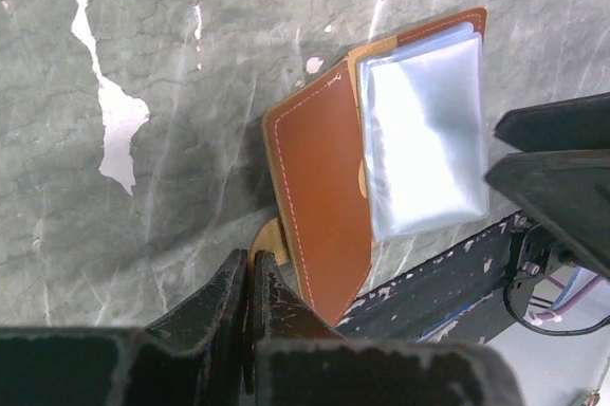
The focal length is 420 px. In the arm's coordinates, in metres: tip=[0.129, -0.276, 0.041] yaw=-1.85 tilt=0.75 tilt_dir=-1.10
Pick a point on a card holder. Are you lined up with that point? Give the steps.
Card holder: pixel (312, 128)
Spot straight below the gripper: (228, 229)
Offset right in the image ~ 0.019 m
Offset up in the image ~ 0.045 m
Image right, in the arm's axes = (cos(yaw), sin(yaw)) = (cos(-1.85), sin(-1.85)) = (-0.276, -0.961)
Image up, in the arm's axes = (-sin(yaw), cos(yaw)) = (0.961, -0.276)
Move = offset right * image right + offset up * image up = 0.019 * (-0.276, -0.961) + 0.045 * (0.961, -0.276) = (0.038, -0.031) m
Goal = tip + move = (0.129, -0.276) + (0.038, -0.031) = (0.167, -0.307) m
Distance to move = sqrt(0.038**2 + (-0.031)**2) = 0.049 m
Lined up (within 0.02 m)? 0.049 >= 0.02, so no
